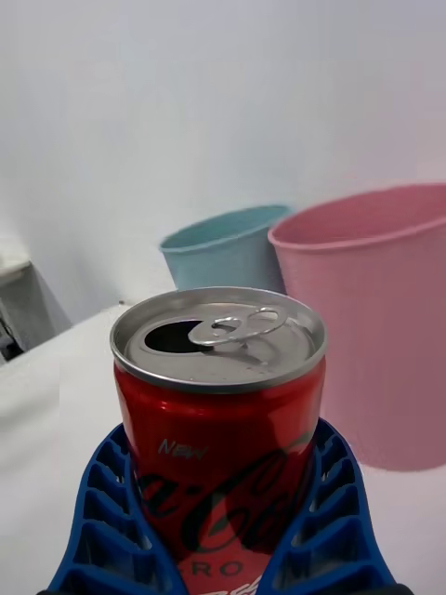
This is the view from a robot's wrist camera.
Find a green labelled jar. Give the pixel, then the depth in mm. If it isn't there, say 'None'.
None

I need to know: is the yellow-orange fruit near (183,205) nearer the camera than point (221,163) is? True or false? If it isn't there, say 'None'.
None

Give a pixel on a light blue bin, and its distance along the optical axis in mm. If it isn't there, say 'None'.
(224,246), 355 millimetres

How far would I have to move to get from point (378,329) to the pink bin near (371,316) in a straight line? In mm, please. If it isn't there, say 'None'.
13

